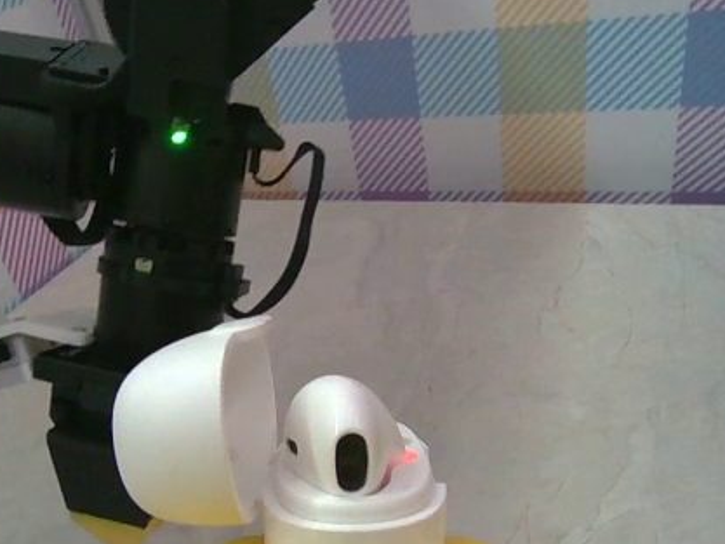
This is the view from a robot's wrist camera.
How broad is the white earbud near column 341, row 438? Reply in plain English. It's about 1.2 cm across.
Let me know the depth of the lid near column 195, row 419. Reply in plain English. About 6.7 cm from the camera.
